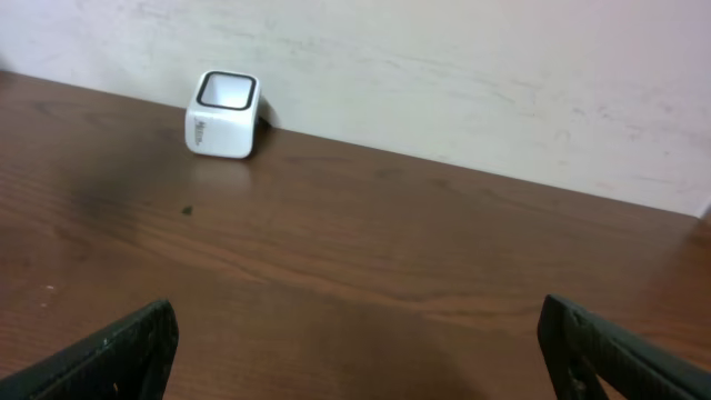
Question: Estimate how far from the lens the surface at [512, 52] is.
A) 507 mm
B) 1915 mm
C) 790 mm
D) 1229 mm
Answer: A) 507 mm

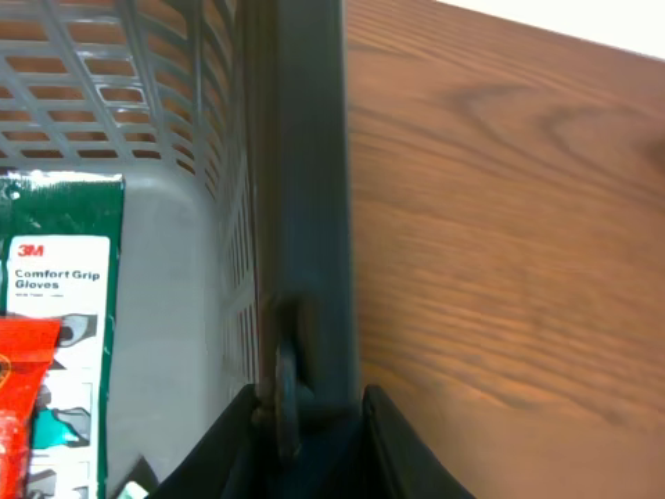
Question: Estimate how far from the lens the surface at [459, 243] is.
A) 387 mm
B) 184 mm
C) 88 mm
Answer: A) 387 mm

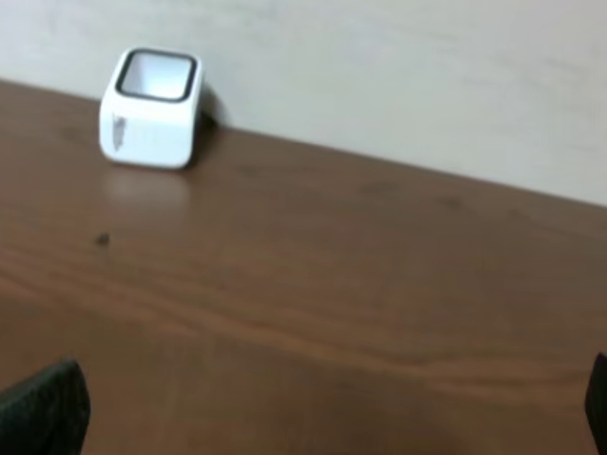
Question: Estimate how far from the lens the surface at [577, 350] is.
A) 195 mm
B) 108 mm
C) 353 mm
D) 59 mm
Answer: C) 353 mm

